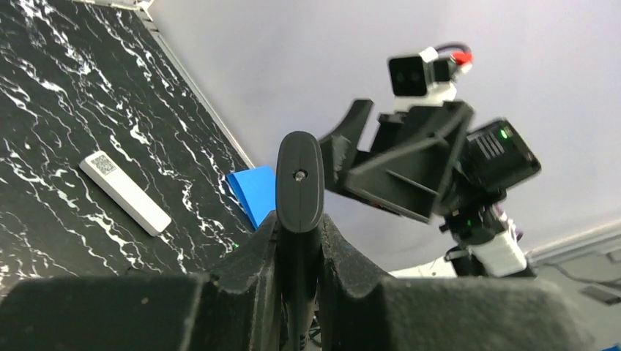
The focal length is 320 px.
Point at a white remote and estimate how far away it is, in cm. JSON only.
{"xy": [97, 164], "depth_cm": 45.3}
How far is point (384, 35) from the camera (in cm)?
67.4
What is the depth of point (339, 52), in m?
0.71
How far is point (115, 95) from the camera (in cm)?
57.0
